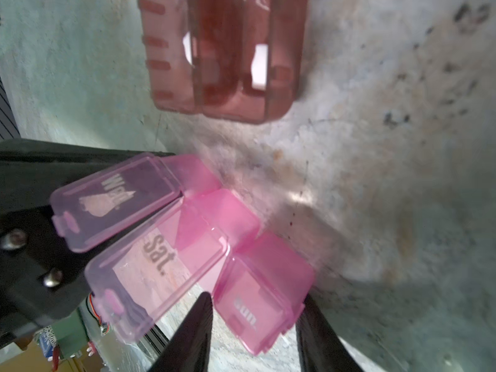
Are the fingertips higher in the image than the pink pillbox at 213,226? No.
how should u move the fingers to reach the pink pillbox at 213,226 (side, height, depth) Head 1.6 cm to the left, 3.2 cm up and 1.0 cm forward.
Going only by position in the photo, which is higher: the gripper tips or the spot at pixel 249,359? In the photo, the gripper tips appear higher than the spot at pixel 249,359.
